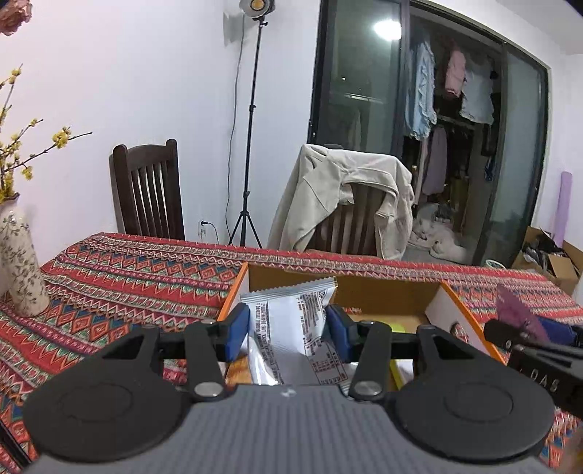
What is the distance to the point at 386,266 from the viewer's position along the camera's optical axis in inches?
23.26

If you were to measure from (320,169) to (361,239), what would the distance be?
13.91 inches

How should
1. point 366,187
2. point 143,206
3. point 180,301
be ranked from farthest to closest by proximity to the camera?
point 366,187, point 143,206, point 180,301

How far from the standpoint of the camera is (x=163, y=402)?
0.05 metres

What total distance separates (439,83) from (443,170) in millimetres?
1236

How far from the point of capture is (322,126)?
176.7 cm

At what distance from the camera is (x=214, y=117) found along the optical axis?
1358 millimetres

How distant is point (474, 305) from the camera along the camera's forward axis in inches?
17.86

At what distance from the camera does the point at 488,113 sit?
216.1 cm

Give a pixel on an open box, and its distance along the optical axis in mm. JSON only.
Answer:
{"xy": [458, 310], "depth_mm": 335}

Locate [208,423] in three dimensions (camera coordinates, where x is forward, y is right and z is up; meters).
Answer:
(0.046, -0.017, -0.038)

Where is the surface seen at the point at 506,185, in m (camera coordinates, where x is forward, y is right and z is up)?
(1.866, 1.983, 0.520)

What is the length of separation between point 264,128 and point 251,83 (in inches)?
12.18

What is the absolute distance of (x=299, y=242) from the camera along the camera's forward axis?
1.10 m

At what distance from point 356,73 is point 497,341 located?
6.676 feet

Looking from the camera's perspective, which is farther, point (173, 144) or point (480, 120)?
point (480, 120)

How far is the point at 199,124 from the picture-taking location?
1198mm

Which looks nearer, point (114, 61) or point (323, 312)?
point (323, 312)

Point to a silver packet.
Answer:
[291,320]
